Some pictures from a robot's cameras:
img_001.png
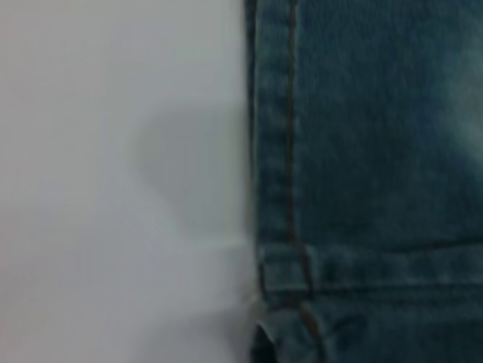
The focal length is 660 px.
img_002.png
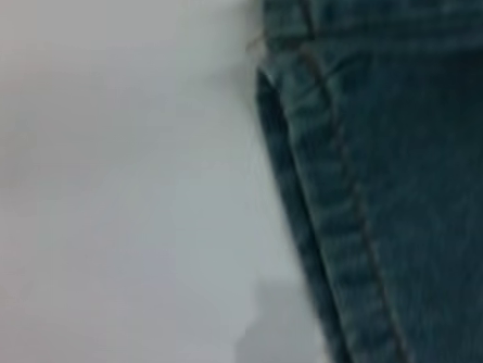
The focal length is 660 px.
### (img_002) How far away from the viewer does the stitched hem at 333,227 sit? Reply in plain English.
Somewhere near 8.9 in.

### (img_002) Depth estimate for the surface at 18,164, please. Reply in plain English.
The camera is 9.7 in from the surface at 18,164.

